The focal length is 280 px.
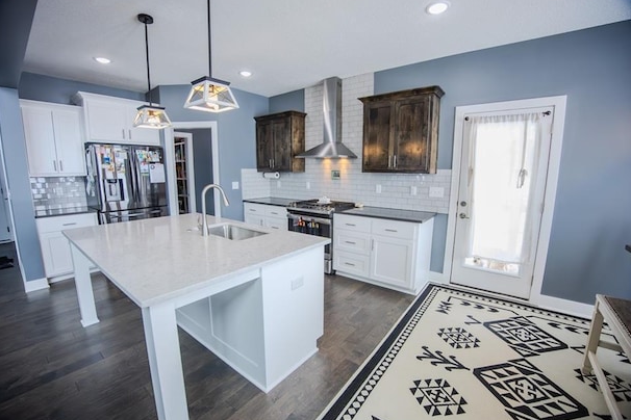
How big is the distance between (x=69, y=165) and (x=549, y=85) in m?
5.71

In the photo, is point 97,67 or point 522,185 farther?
point 97,67

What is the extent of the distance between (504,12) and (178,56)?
319 cm

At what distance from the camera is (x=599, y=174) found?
2534 millimetres

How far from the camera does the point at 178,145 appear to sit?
612 cm

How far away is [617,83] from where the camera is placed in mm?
2435

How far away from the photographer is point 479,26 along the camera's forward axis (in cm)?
248

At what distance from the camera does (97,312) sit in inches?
108

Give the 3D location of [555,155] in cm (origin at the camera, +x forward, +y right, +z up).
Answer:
(269, 232, 53)

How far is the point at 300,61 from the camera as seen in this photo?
3.33m

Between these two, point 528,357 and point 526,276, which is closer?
point 528,357

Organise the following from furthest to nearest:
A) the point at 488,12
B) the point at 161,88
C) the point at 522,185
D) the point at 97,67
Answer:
the point at 161,88 > the point at 97,67 > the point at 522,185 > the point at 488,12

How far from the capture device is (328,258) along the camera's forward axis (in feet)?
12.2

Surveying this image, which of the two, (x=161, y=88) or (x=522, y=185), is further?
(x=161, y=88)

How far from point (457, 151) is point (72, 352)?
410 centimetres

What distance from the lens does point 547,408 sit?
1.66 m

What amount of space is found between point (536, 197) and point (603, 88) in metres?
1.05

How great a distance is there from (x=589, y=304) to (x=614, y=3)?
100 inches

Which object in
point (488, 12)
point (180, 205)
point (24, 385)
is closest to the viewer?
point (24, 385)

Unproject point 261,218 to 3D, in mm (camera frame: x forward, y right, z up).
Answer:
(4554, -881, -148)

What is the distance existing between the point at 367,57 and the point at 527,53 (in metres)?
1.58

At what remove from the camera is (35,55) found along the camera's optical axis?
9.96ft

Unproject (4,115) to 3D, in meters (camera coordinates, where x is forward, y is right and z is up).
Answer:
(3.02, -3.39, 1.03)
